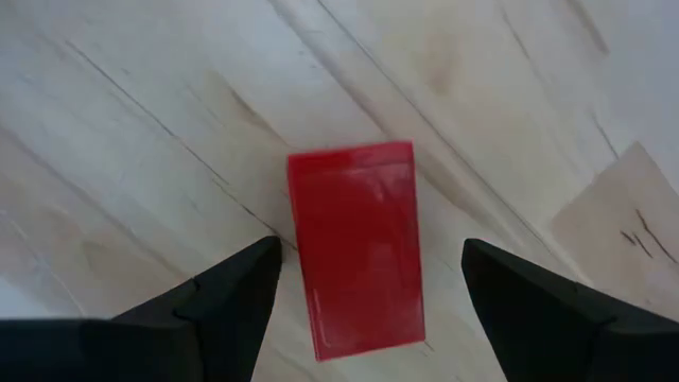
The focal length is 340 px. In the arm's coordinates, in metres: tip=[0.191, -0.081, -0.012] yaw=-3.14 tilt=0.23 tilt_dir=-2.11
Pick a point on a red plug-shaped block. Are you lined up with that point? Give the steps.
Red plug-shaped block: pixel (352, 184)
Going straight down, the gripper lands at: (372, 250)
Offset right in the picture ≈ -0.007 m
Offset up in the picture ≈ 0.022 m
Picture right, in the arm's axes = (cos(yaw), sin(yaw)) = (cos(-3.14), sin(-3.14)) = (-1.000, -0.002)
Picture up, in the arm's axes = (-sin(yaw), cos(yaw)) = (0.002, -1.000)
Move = offset right · picture right + offset up · picture up = -0.007 · (-1.000, -0.002) + 0.022 · (0.002, -1.000) = (0.007, -0.022) m
Goal = tip + move = (0.191, -0.081) + (0.007, -0.022) = (0.198, -0.103) m
Length of the move = √(0.007² + (-0.022)²) = 0.023 m
Lined up (within 0.02 m)? 0.023 ≥ 0.02, so no
